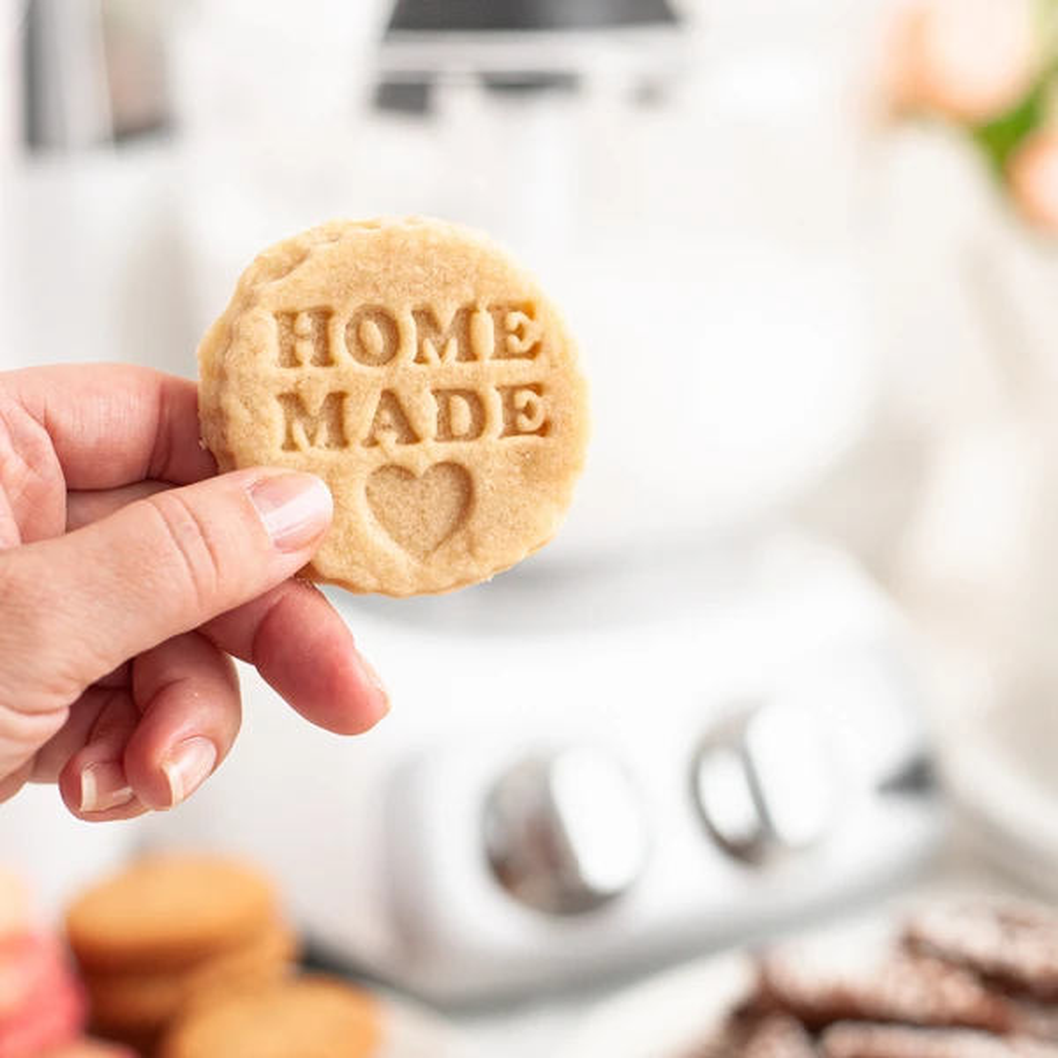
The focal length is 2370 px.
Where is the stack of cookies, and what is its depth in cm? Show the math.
Position in the image: (175, 942)
Opposite edges: (83, 977), (279, 903)
Size in pixels = √((279 − 83)² + (977 − 903)²) = 210 px
Real size ≈ 5.5 cm
Distance = focal length × real size ÷ size in pixels = 2370 × 5.5 ÷ 210 = 62.1 cm
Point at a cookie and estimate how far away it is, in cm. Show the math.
Position in the image: (401, 399)
Opposite edges: (253, 265), (552, 533)
Size in pixels = √((552 − 253)² + (533 − 265)²) = 402 px
Real size ≈ 6.4 cm
Distance = focal length × real size ÷ size in pixels = 2370 × 6.4 ÷ 402 = 37.7 cm
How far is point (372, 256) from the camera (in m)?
0.373
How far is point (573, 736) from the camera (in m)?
0.581
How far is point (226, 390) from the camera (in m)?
0.375
